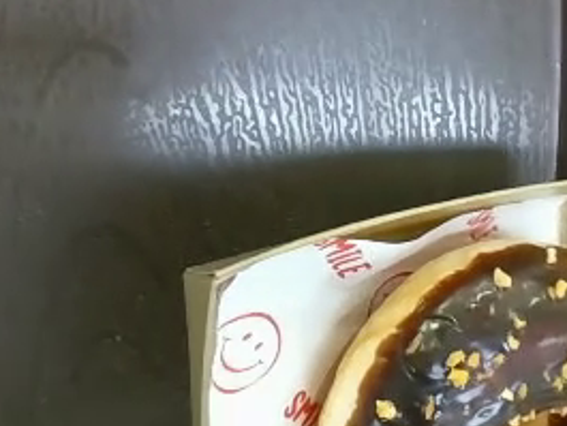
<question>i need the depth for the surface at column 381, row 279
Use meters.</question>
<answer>0.163 meters</answer>
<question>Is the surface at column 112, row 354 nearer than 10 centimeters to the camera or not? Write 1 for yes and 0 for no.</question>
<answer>0</answer>
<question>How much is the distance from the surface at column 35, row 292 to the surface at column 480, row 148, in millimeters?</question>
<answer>137 millimeters</answer>
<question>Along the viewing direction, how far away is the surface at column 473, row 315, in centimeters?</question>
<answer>15.9 centimeters</answer>
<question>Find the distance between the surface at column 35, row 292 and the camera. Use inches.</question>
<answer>8.3 inches</answer>
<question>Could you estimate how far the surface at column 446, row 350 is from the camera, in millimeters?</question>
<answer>158 millimeters</answer>
